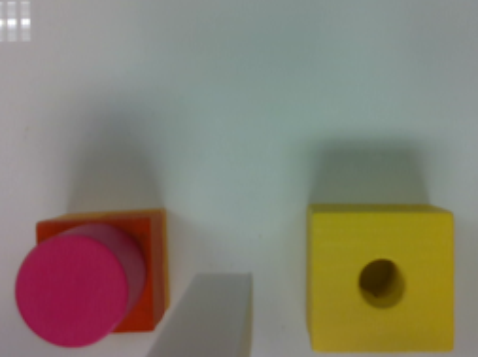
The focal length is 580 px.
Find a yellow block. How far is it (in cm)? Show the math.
Pixel: (380, 259)
Edge pixels: (308, 277), (452, 277)
Apparent size = 452 - 308 = 144 px
Real size ≈ 5.0 cm
Distance from the camera = focal length × real size / apparent size = 580 × 5.0 / 144 = 20.1 cm
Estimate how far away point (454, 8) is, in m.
0.235
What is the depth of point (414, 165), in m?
0.234
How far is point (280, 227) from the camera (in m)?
0.234
